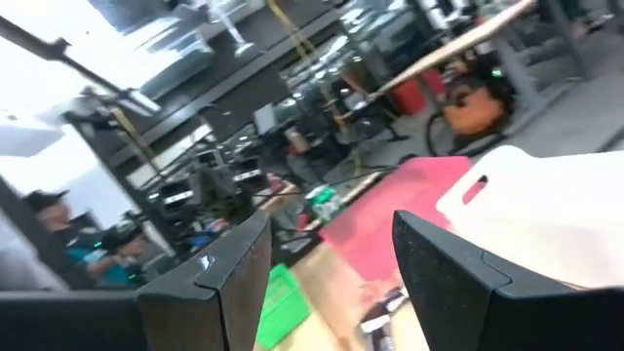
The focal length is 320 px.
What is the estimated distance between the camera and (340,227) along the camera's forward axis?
2.095ft

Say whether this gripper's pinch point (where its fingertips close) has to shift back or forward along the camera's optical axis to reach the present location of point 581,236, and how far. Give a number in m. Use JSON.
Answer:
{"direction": "forward", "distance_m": 0.125}

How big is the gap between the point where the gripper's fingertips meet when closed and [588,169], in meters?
0.37

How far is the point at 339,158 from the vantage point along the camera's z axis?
177.71 inches

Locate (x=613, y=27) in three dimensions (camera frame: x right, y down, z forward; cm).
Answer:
(263.4, -125.8, 272.4)

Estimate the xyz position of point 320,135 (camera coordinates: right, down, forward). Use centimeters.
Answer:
(13.5, -49.6, 413.5)

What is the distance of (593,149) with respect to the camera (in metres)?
1.78

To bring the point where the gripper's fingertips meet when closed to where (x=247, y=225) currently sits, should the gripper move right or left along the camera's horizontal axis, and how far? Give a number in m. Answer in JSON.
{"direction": "left", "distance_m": 0.028}

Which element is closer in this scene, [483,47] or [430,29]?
[483,47]

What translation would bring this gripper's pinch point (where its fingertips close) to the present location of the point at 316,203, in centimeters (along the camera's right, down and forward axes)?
(0.3, 4.4, 55.2)

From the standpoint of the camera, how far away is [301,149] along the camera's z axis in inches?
161.00

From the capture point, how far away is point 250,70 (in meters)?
4.33

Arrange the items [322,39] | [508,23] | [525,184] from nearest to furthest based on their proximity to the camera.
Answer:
[525,184] → [508,23] → [322,39]

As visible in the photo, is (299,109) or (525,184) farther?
(299,109)

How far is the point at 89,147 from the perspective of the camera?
218.8 cm

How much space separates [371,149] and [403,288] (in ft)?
14.17

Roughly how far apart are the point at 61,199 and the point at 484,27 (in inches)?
147.24

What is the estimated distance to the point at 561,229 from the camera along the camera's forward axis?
24.5cm

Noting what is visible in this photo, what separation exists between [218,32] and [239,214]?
424.8cm

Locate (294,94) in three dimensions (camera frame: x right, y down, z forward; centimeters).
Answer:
(-20.7, -109.3, 438.6)

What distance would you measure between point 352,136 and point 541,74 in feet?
7.49

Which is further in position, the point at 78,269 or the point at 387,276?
the point at 78,269

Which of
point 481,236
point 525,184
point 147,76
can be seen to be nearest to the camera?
point 481,236

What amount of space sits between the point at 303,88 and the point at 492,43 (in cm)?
243.0

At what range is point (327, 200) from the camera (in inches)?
25.95

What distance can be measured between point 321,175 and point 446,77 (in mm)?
1996

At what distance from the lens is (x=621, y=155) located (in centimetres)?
30.3
